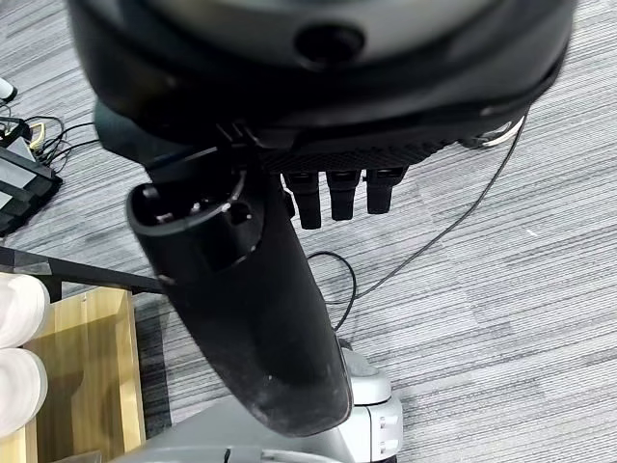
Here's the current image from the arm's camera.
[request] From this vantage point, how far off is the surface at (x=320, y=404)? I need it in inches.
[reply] Close to 3.6 inches.
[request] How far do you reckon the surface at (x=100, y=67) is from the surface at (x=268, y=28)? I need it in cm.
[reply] Close to 2.8 centimetres.
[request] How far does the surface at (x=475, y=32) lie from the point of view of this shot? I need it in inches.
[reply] The camera is 1.7 inches from the surface at (x=475, y=32).
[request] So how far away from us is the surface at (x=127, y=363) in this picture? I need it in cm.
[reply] Roughly 49.8 centimetres.
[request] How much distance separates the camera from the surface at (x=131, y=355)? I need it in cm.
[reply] Maybe 50.1 centimetres.
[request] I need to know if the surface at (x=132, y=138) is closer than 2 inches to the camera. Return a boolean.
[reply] false
